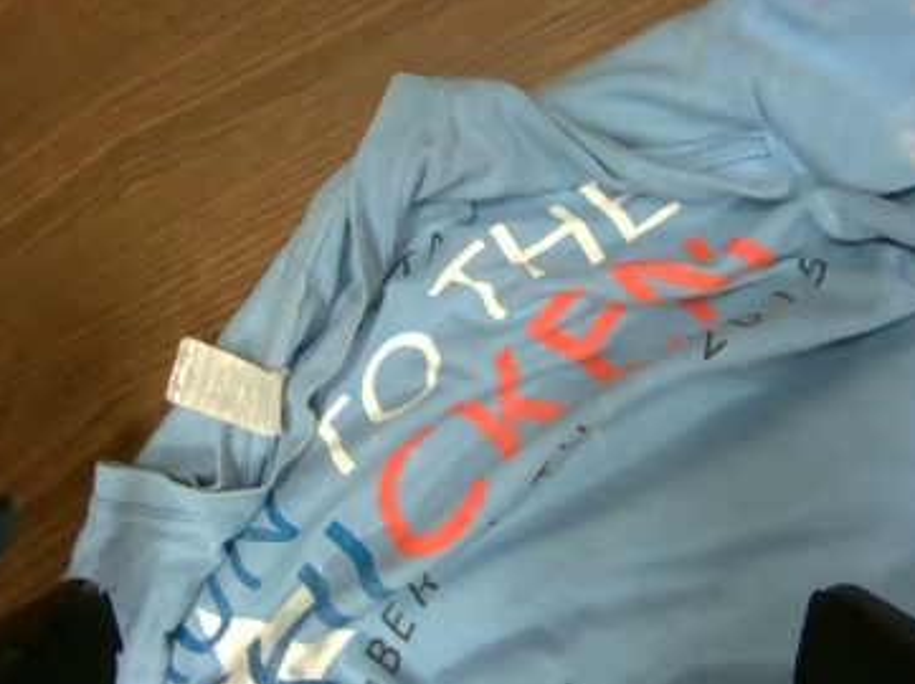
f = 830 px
Tell me whether the jaws would still fall short of the light blue T-shirt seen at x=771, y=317 once pushed 30 centimeters along their axis. (yes/no)
No

Figure out the distance from the fingertips to the white tag. Measure in centimetres. Just the number.
24.1

My fingers vs the light blue T-shirt: how far apart, left to right, in centimetres?
10.8 right

